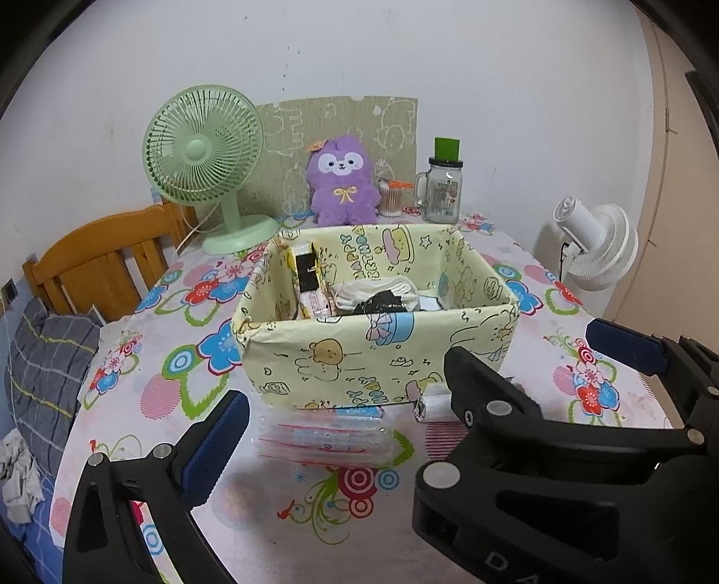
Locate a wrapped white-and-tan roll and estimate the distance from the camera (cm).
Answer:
[434, 407], 19.2 cm

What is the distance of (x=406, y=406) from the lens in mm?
221

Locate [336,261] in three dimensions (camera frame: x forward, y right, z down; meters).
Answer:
(0.291, -0.028, -0.056)

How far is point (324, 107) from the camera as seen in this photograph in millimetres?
481

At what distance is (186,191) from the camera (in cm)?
35.5

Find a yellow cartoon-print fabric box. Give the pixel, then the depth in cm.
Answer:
(360,355), 17.1 cm

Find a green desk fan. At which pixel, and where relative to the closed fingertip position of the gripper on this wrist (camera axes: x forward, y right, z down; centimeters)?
(211, 162), offset (20.7, -23.4, -27.1)

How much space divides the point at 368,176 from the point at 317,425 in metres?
0.481

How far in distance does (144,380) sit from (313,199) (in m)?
0.436

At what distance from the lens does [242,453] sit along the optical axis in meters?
0.186

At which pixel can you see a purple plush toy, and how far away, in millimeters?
[344,184], 490 millimeters

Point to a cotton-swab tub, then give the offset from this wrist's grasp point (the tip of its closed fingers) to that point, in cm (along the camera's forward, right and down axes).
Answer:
[391, 198], offset (42.6, 6.4, -28.3)

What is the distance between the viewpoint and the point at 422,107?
499mm

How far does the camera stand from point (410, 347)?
17.3 cm

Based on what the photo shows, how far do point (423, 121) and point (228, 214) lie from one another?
1.589 feet

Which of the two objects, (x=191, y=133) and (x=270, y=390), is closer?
(x=270, y=390)

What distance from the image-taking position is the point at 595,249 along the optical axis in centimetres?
54.8

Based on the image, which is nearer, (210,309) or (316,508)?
(316,508)

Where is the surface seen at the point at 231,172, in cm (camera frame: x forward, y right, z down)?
(36.9, -21.1, -22.8)

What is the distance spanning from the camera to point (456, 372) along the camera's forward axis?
0.096 meters

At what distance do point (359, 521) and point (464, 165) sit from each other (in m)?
0.732

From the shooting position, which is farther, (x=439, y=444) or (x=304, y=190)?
(x=304, y=190)

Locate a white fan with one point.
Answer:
(598, 243)
